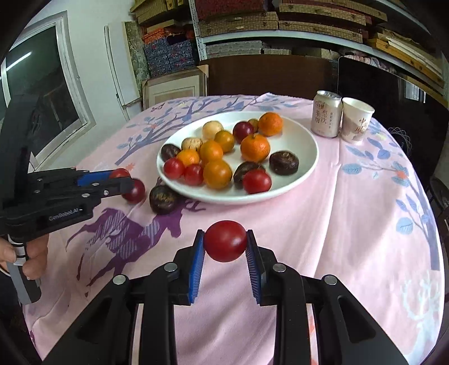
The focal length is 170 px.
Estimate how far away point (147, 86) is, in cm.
117.6
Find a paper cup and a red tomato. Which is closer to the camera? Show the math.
Paper cup: pixel (357, 113), depth ~ 22.5 cm
Red tomato: pixel (225, 238), depth ~ 10.6 cm
Compare the depths: 10.6 < 22.5
Closer to the camera: red tomato
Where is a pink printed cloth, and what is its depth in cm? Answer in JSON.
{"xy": [359, 222], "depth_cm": 16.3}
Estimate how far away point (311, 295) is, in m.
0.060
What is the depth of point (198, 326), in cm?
12.0
